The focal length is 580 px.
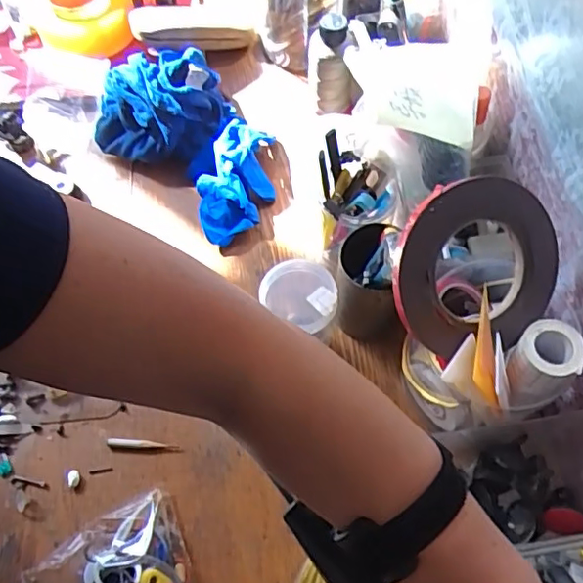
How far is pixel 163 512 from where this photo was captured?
19.57 inches

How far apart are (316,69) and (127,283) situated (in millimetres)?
481

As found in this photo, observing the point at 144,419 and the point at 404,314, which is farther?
the point at 144,419

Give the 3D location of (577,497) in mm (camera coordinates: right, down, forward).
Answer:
(244, 176, 493)

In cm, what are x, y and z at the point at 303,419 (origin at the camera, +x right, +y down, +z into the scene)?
(0.6, 5.8, 26.2)

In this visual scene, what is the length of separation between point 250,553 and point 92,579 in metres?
0.128

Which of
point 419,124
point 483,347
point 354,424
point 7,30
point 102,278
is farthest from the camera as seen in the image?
point 7,30

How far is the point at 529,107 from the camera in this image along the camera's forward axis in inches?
20.09

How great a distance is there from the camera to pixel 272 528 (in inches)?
19.52

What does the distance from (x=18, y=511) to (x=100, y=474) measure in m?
0.074

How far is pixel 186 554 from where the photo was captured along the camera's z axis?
487 mm

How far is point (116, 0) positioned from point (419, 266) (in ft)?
1.806

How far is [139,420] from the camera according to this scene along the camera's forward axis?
54.4cm

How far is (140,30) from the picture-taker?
72.5cm

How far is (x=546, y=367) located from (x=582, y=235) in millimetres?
113

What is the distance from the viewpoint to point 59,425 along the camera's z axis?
0.538 metres

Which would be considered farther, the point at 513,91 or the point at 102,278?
the point at 513,91

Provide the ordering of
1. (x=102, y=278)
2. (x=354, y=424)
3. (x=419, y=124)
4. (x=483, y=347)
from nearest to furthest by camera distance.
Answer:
1. (x=102, y=278)
2. (x=354, y=424)
3. (x=483, y=347)
4. (x=419, y=124)

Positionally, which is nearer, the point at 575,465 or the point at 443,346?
the point at 443,346

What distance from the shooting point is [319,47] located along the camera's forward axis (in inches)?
24.12

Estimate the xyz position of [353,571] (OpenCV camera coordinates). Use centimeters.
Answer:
(3.4, 15.5, 32.0)

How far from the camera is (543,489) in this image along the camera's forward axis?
1.671 ft

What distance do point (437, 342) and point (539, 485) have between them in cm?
18.5
